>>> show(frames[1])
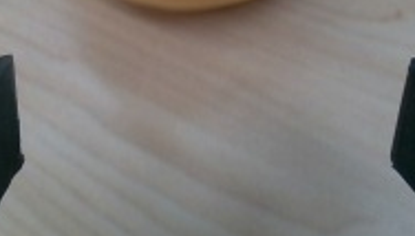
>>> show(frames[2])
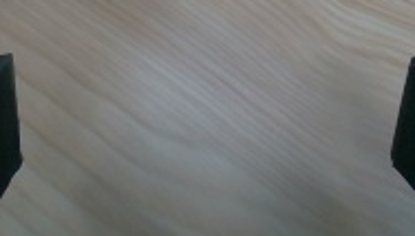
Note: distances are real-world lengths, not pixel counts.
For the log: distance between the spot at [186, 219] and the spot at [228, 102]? 1.3in
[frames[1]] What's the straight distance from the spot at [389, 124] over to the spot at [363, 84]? 0.8in
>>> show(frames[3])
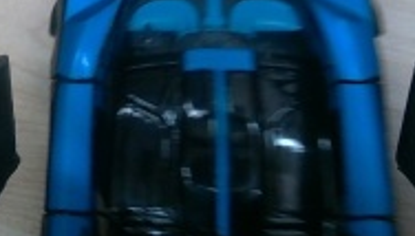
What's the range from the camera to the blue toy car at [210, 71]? 3.0in
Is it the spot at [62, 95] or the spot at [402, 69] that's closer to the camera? the spot at [62, 95]
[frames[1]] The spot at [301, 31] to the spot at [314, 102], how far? 1.4in
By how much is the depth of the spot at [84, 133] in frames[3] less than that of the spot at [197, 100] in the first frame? 4.9in
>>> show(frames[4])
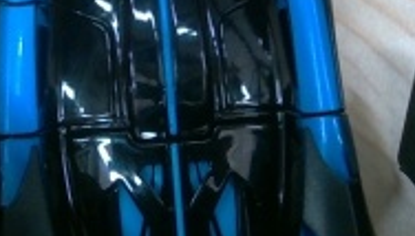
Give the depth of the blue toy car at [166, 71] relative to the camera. 2.9in
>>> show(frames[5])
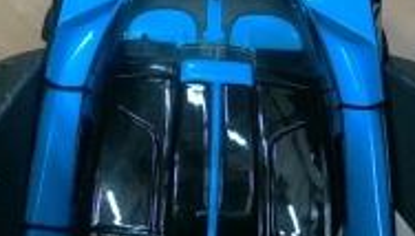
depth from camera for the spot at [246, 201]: 3.0in
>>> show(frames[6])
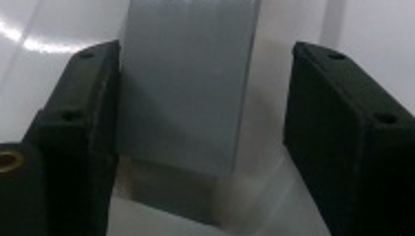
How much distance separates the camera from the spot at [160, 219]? 4.2in
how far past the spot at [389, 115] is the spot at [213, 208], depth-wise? 1.4in
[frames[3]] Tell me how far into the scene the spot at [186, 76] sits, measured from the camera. 3.0in
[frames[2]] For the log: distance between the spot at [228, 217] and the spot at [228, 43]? 1.9in
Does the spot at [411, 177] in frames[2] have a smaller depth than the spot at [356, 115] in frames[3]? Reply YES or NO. NO
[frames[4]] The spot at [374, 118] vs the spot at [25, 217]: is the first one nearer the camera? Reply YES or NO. NO
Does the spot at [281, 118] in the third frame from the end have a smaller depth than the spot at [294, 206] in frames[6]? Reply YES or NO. YES
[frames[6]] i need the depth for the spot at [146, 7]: 3.5in
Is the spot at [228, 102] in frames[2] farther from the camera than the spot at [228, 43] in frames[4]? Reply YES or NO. YES
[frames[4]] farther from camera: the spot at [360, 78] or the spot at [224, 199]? the spot at [360, 78]
